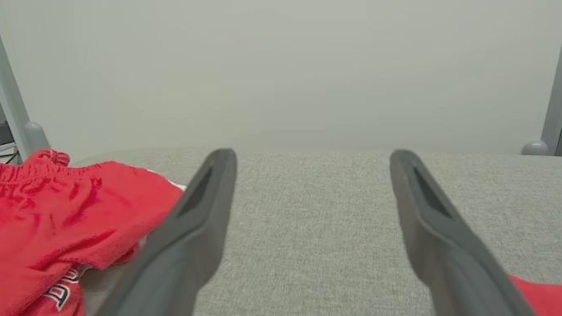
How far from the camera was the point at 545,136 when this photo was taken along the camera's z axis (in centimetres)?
62.7

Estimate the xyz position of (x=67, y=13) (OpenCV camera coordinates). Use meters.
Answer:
(-0.379, -0.259, 0.740)

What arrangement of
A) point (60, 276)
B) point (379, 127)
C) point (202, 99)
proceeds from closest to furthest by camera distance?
point (60, 276) → point (379, 127) → point (202, 99)

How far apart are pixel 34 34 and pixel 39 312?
72.0 centimetres

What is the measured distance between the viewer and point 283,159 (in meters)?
0.410

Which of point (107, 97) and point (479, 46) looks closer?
point (479, 46)

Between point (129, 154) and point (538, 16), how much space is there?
58.6 centimetres

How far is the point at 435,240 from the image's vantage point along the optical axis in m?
0.075

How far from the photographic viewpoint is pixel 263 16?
25.60 inches

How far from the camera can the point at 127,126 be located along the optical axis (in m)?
0.836

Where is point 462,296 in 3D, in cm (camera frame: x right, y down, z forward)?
(3.0, 2.3, 6.6)

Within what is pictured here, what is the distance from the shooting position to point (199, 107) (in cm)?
76.9

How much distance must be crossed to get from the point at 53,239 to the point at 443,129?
0.590 metres

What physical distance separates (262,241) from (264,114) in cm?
47.2

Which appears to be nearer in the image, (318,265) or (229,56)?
(318,265)

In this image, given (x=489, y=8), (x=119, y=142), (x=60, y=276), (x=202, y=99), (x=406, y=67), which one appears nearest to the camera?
(x=60, y=276)

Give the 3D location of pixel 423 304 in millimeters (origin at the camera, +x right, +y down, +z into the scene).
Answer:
(81, 83, 225)

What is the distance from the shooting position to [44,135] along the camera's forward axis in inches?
35.85

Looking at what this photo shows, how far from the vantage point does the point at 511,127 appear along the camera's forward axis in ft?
2.072

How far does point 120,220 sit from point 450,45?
52.9 centimetres

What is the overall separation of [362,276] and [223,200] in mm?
181

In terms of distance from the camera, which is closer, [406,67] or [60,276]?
[60,276]

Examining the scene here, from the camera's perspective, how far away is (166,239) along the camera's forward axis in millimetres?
80
